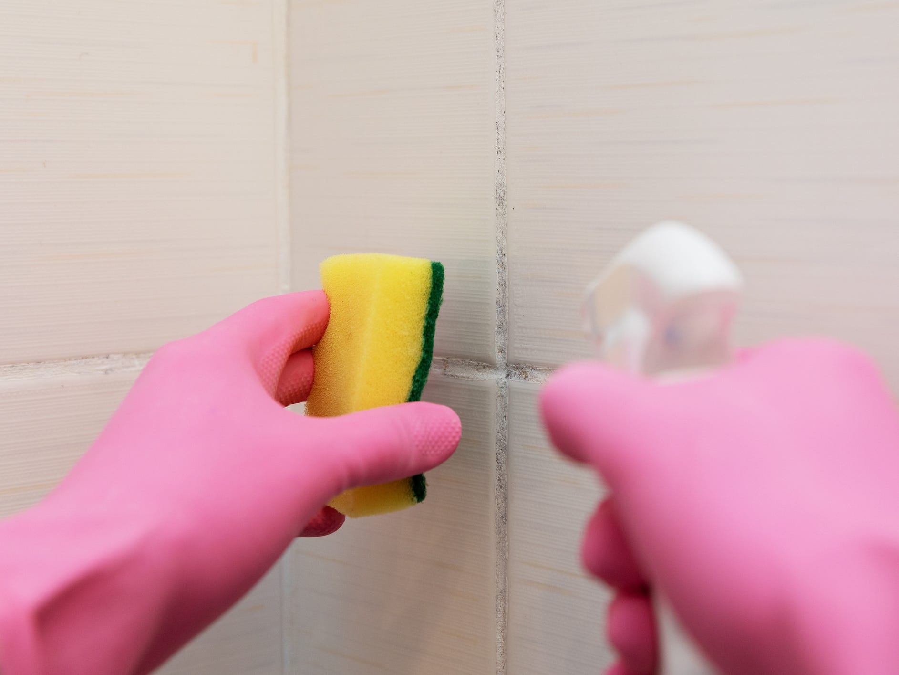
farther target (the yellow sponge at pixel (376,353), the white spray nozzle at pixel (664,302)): yellow sponge
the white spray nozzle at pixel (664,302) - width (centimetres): 3.9
